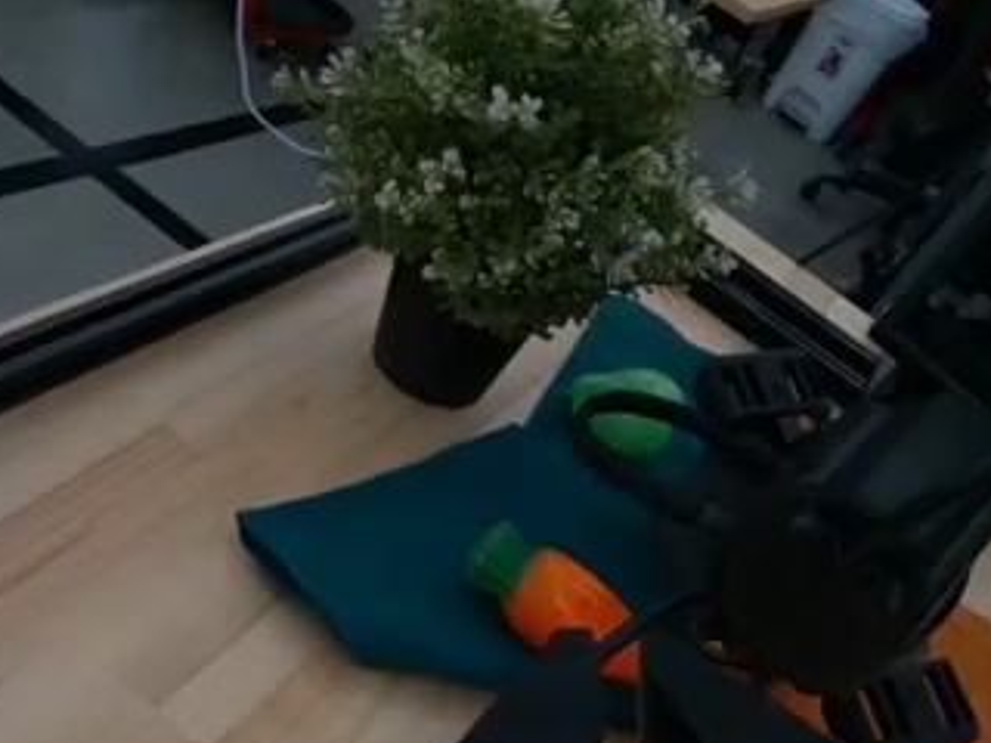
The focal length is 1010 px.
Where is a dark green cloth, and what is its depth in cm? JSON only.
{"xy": [370, 546], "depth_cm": 42.0}
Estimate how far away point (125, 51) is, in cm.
251.0
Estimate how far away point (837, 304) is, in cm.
83.1
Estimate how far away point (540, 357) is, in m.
0.590
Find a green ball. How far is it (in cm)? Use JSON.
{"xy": [636, 444], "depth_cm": 53.0}
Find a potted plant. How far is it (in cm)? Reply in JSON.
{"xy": [506, 106], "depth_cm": 37.0}
